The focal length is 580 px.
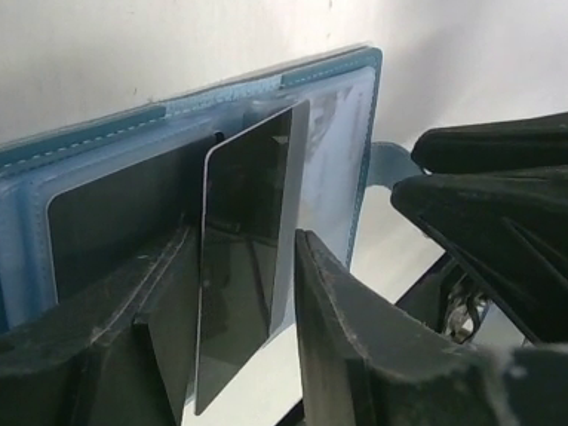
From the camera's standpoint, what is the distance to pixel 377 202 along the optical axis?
26.4cm

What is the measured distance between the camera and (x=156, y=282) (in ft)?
0.338

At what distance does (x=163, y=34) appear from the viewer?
0.131 meters

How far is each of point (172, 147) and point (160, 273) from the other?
0.136 ft

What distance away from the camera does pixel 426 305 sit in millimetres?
390

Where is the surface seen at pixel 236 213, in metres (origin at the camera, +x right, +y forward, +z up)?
(-0.013, 0.162, 0.000)

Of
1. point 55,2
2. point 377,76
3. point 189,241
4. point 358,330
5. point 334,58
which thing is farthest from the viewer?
point 377,76

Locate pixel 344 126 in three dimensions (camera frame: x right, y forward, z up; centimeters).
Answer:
(2.1, 20.1, 3.0)

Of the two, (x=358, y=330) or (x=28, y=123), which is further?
(x=28, y=123)

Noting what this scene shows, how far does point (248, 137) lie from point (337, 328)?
0.081 metres

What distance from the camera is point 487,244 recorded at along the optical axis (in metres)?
0.198

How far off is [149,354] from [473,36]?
0.804 feet

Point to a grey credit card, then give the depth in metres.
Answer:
[254, 183], 0.165 metres

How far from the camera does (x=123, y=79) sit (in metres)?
0.127

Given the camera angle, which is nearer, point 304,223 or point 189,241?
point 189,241

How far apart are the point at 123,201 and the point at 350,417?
0.306 ft

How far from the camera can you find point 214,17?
0.141 m

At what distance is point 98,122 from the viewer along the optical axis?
0.412ft
